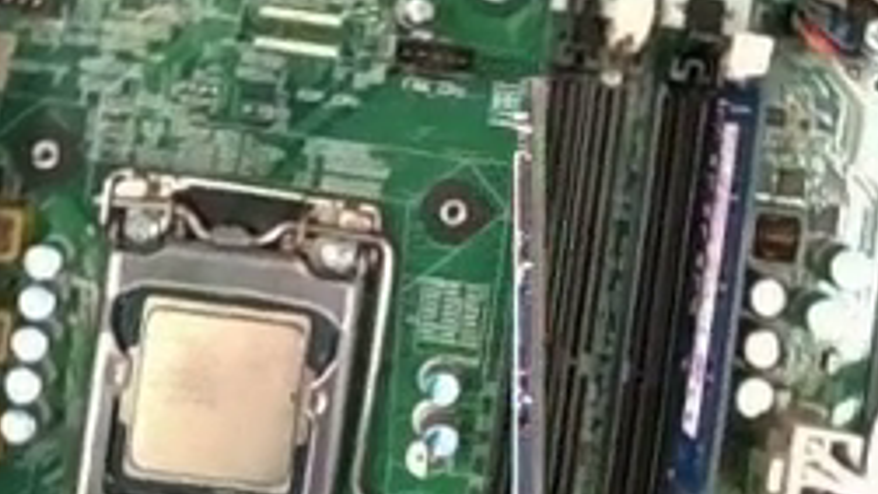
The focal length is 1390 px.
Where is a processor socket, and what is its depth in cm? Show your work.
Position in the image: (250, 296)
Opposite edges: (94, 367), (365, 397)
Apparent size = sqrt((365 - 94)^2 + (397 - 367)^2) = 273 px
Physical size: about 4.9 cm
Distance = focal length * physical size / apparent size = 1390 * 4.9 / 273 = 24.9 cm
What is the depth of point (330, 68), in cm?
25.6
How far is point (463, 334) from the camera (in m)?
0.255
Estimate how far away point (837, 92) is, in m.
0.258
